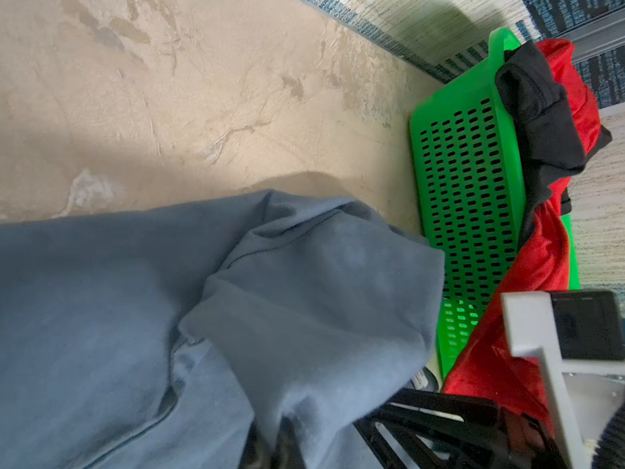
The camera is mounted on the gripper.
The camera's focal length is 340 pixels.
Prompt: distance from the spot at (568, 140) to the spot at (336, 231) (cm)?
Response: About 19.7cm.

Prompt: Which is nearest the camera out of the spot at (558, 361) and the spot at (444, 215)?
Response: It looks like the spot at (558, 361) is nearer.

Prompt: Tell me the distance from the viewpoint to the spot at (25, 224). Answer in cm.
Response: It's roughly 11.5cm from the lens.

